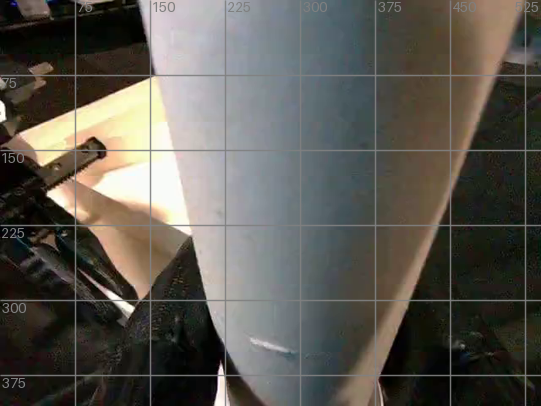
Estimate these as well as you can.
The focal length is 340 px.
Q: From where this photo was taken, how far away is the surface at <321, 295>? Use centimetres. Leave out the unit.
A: 5.5
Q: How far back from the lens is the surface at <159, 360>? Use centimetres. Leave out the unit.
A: 6.4
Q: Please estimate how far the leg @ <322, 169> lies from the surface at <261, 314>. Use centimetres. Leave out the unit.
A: 3.2
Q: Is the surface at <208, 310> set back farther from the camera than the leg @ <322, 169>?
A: Yep.
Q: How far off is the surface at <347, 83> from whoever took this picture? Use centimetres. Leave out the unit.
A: 3.6
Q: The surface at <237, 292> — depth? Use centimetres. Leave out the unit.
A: 6.0
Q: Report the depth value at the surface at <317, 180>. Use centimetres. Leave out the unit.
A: 4.3
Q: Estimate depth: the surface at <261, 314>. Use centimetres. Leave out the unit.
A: 6.1
